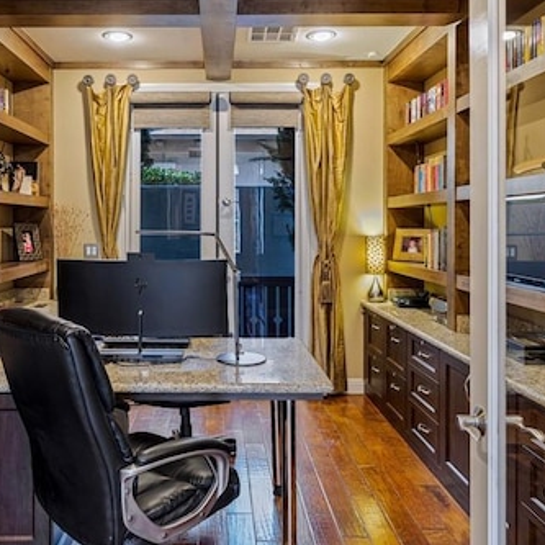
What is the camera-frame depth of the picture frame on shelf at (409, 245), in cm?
454.9
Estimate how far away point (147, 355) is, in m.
2.68
